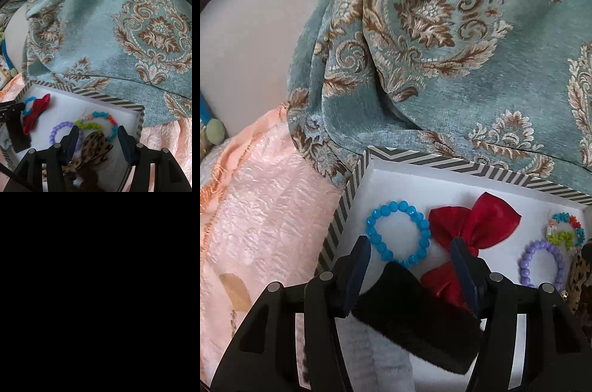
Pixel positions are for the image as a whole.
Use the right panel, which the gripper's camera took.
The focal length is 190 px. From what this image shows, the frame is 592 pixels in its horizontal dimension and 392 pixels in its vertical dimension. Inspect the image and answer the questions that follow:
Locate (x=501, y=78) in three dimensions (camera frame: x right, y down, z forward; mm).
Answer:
(122, -141, 161)

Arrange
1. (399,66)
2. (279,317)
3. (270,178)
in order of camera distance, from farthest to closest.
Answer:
1. (270,178)
2. (399,66)
3. (279,317)

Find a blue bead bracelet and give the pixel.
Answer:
[397,234]

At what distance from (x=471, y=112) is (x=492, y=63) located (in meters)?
0.069

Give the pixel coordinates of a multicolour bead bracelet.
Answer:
(566, 232)

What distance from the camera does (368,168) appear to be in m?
0.190

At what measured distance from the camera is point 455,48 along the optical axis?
15.7 cm

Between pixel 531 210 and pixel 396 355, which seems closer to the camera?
pixel 396 355

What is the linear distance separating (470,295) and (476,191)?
0.461 ft

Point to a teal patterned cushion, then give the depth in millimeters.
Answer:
[472,75], 170 millimeters

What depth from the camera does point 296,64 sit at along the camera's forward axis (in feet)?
0.518

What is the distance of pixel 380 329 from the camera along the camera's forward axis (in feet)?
0.309

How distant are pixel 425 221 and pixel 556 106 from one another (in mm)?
231

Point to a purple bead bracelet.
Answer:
(543, 266)

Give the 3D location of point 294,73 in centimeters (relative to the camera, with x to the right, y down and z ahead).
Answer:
(-12.5, -14.6, 16.3)

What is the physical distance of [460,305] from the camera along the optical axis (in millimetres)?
120

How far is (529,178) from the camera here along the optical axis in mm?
164

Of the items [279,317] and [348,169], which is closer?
[279,317]

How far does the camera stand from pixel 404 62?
0.539ft

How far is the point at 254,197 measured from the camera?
0.627 feet

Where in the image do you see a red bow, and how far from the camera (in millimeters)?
[472, 235], 147 millimeters

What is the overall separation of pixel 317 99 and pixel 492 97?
0.698 feet
